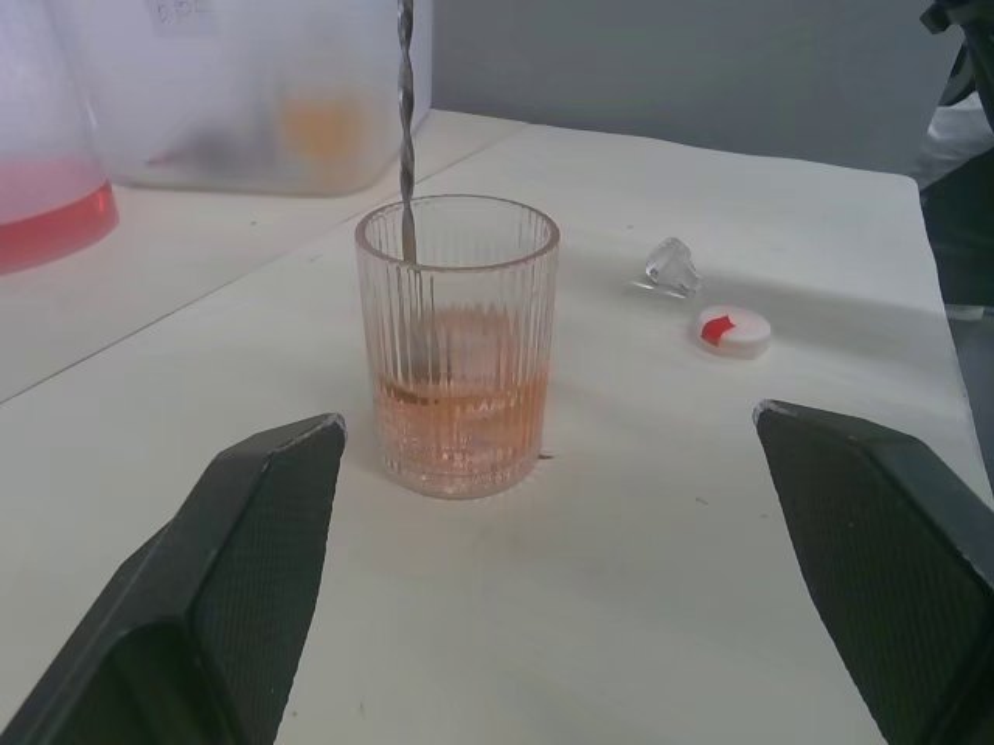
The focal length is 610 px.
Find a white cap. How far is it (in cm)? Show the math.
Location: (736, 332)
Opposite edges: (697, 324), (770, 339)
Size in pixels = √((770 − 697)² + (339 − 324)²) = 75 px
Real size ≈ 3.8 cm
Depth = focal length × real size ÷ size in pixels = 610 × 3.8 ÷ 75 = 30.9 cm
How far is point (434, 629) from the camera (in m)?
0.19
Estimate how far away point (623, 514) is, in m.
0.23
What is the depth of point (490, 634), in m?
0.19
